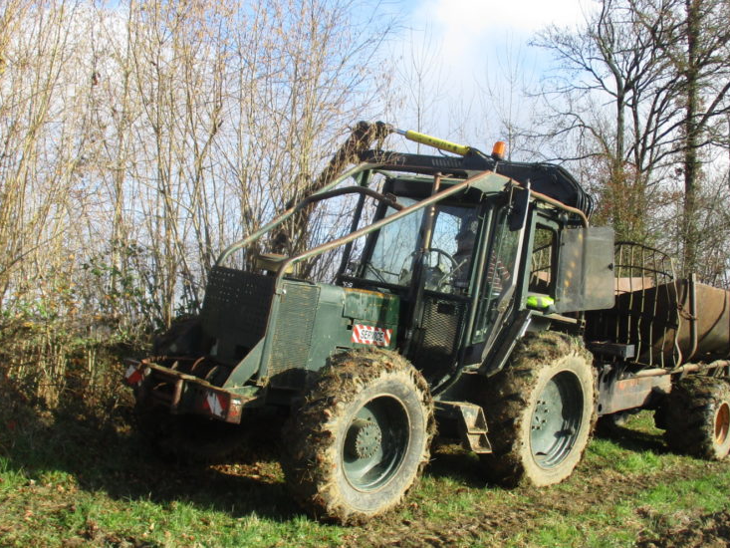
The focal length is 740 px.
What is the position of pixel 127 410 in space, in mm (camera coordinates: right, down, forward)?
(-2081, 1195, 6535)

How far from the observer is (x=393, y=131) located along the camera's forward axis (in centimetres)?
734

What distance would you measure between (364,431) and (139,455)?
2.01 m

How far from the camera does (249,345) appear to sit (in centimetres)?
502

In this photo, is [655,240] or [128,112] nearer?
[128,112]

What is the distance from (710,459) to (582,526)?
353 centimetres

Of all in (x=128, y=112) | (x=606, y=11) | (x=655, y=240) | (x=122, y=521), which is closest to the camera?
(x=122, y=521)

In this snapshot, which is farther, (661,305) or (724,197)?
(724,197)

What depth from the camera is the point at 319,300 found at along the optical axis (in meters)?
5.12

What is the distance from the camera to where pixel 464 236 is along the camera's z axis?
237 inches

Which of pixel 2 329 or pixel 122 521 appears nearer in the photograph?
pixel 122 521

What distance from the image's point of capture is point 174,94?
7.49 meters

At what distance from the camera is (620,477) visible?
671cm

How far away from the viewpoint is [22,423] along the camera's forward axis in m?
5.89

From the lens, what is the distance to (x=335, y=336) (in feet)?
17.3

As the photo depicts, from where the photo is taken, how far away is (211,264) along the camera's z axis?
25.6 ft

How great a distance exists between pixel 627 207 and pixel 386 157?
28.1 ft

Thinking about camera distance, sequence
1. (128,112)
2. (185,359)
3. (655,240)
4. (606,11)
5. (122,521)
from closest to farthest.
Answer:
(122,521) < (185,359) < (128,112) < (655,240) < (606,11)

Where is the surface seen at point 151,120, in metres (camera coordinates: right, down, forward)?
(-2.14, -1.55, 7.49)

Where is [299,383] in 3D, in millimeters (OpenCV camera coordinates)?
(-445, 741, 5029)

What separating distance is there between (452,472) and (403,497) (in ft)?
4.73

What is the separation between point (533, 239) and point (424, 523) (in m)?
2.55

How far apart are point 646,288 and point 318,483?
5.10 meters
